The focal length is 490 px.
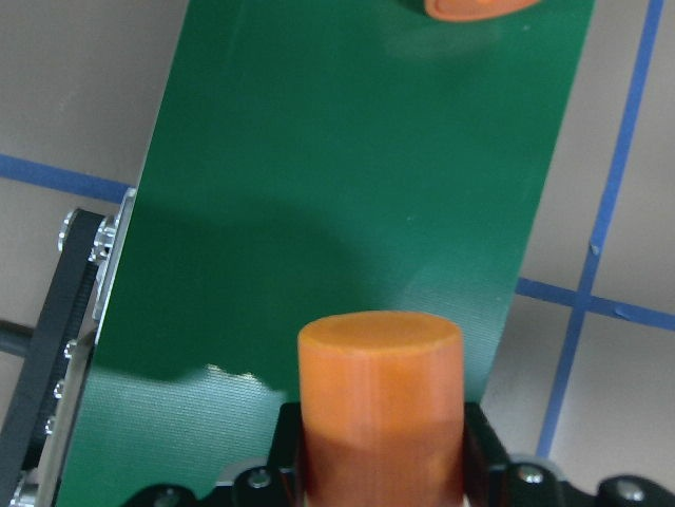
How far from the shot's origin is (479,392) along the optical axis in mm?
195

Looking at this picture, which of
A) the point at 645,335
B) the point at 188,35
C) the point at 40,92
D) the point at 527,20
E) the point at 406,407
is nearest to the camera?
the point at 406,407

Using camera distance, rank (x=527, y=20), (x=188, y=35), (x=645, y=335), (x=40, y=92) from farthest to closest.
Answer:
(x=645, y=335), (x=40, y=92), (x=527, y=20), (x=188, y=35)

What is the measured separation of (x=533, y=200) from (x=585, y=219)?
0.382 feet

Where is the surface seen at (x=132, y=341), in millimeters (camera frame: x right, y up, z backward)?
(-72, -30, -170)

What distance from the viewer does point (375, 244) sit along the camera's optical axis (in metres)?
0.183

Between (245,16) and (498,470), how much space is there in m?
0.157

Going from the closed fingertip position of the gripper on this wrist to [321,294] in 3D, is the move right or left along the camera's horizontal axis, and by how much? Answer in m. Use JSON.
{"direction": "left", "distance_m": 0.020}

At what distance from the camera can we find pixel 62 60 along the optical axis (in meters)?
0.221

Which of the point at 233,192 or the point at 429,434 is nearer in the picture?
the point at 429,434

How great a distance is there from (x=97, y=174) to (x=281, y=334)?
12.3cm

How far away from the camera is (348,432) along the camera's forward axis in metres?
0.116

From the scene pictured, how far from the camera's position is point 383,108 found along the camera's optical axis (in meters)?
0.179

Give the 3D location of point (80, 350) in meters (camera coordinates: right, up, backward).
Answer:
(-0.090, -0.033, -0.169)

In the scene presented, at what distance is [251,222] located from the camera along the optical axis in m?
0.174

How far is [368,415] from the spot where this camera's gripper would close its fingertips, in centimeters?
5.0

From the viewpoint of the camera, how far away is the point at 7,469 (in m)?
0.173

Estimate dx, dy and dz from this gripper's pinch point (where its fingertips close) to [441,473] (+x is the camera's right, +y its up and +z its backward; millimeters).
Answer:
(12, 4, 41)

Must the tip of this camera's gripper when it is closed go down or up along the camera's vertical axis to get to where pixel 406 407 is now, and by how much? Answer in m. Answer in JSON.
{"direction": "up", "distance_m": 0.022}

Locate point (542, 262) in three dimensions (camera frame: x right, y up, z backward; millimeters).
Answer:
(118, -4, -284)

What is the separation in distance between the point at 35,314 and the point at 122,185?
72 mm

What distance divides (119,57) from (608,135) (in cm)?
26.7

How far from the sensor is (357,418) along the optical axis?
0.115 metres

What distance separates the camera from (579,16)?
7.49 inches

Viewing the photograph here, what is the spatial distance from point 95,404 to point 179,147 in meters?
0.093

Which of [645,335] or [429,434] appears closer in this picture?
[429,434]

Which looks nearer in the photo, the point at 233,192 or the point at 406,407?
the point at 406,407
